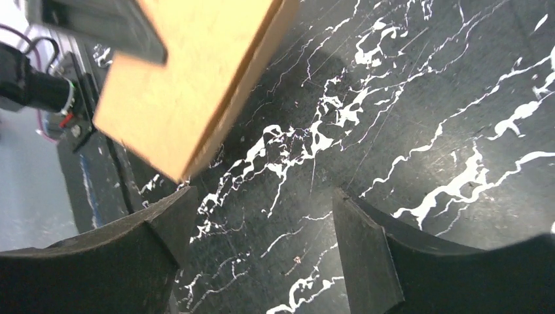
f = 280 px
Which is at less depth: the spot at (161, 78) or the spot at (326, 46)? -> The spot at (161, 78)
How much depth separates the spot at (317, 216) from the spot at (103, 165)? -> Roughly 18.0 cm
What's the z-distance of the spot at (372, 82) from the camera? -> Roughly 24.2 cm
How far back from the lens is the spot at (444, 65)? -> Roughly 21.6 cm
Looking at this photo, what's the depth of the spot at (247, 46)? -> Roughly 19.5 cm
